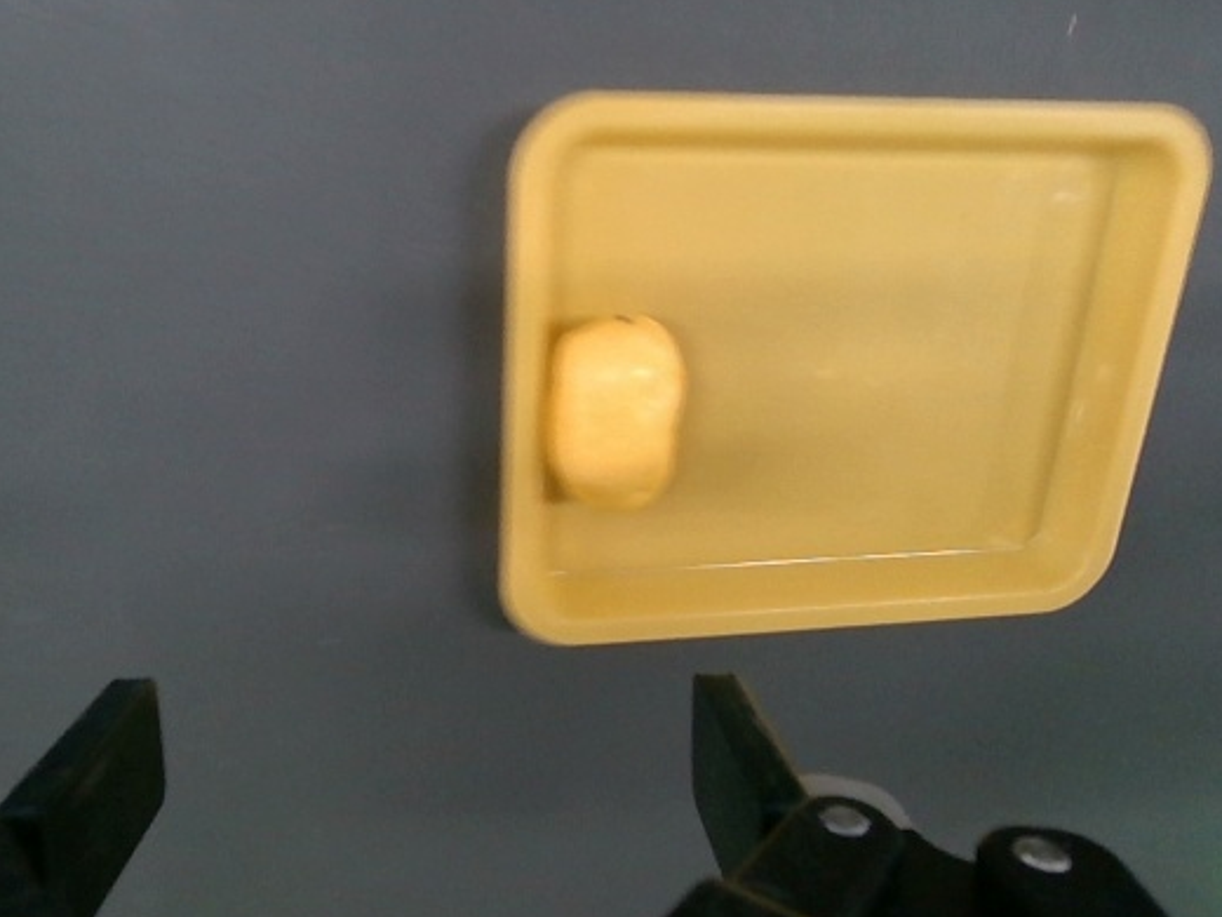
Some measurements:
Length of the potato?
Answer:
8.7 centimeters
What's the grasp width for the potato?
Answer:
6.0 centimeters
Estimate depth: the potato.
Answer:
39.1 centimeters
